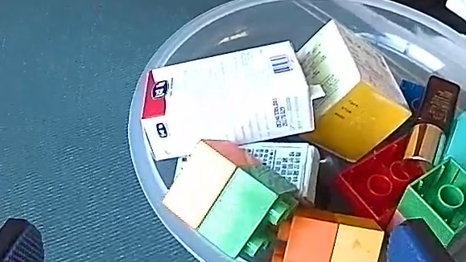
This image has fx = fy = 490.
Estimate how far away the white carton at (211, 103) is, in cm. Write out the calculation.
Physical span ≈ 7.6 cm
Opposite edges: (140, 118), (307, 84)
Span in the image = sqrt((307 - 140)^2 + (118 - 84)^2) = 170 px
Depth = focal length * physical span / span in the image = 490 * 7.6 / 170 = 21.9 cm
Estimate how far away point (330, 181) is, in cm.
23.0
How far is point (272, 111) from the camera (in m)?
0.209
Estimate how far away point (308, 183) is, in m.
0.204
